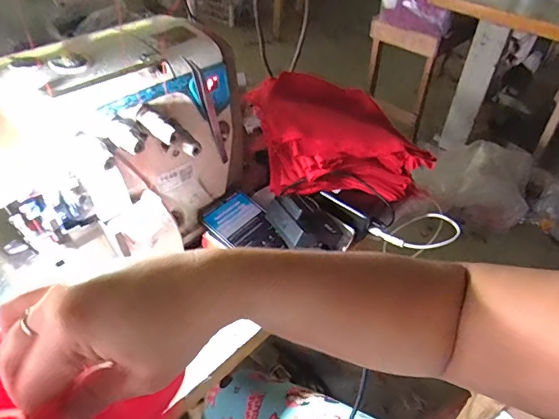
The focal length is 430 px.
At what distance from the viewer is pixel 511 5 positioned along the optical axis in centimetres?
161.1

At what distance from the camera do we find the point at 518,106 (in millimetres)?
2535

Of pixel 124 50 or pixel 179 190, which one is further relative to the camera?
pixel 179 190

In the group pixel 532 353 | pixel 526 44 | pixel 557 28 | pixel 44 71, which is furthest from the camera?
pixel 526 44

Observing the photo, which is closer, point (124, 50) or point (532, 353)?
point (532, 353)

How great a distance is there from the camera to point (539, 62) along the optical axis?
7.418 feet

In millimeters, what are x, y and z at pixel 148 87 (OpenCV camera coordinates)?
(-127, -117, 433)

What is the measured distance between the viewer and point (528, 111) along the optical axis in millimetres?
2533

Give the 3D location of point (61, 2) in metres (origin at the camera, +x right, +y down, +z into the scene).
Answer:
(-0.303, -0.286, 0.633)

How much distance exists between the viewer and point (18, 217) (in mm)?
394

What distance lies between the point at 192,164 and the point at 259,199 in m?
0.138

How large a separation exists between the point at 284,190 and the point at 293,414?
28.7cm

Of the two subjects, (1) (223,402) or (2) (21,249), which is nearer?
(2) (21,249)

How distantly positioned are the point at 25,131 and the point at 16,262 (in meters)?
0.123

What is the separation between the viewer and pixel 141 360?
203mm

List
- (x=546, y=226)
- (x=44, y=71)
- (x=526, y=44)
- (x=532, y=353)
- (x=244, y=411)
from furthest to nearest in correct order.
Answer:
(x=526, y=44)
(x=546, y=226)
(x=244, y=411)
(x=44, y=71)
(x=532, y=353)

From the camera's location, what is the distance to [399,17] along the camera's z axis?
1.931 meters

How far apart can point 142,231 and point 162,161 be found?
7.8cm

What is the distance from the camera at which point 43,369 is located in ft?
0.643

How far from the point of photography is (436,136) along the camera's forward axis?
2115 mm

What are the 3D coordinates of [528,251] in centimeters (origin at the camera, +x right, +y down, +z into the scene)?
(99.3, 16.9, 170.0)

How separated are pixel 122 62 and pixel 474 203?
1.656 metres

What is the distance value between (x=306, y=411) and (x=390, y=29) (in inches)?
73.32
